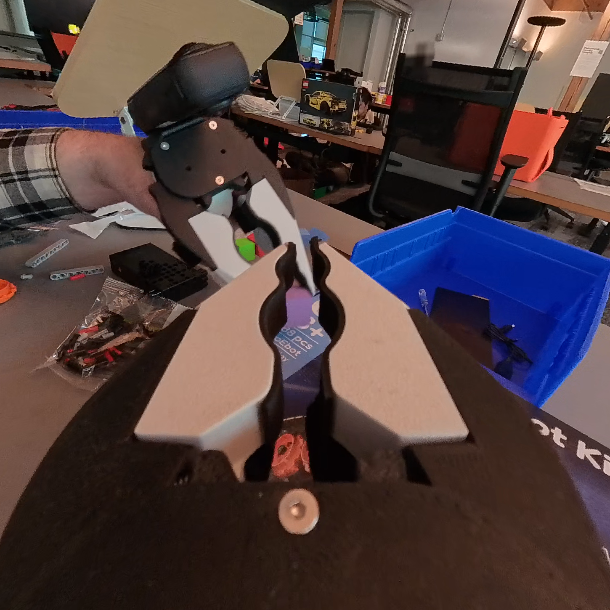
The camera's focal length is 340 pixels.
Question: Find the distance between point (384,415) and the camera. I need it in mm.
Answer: Roughly 70 mm from the viewpoint.

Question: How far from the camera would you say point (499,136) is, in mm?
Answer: About 1142 mm.

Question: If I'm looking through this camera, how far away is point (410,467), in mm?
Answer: It's 63 mm away.

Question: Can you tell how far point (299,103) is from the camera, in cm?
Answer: 215.6 cm from the camera.

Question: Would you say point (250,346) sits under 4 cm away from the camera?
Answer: no

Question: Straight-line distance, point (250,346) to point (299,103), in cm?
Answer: I'd say 248.5 cm.

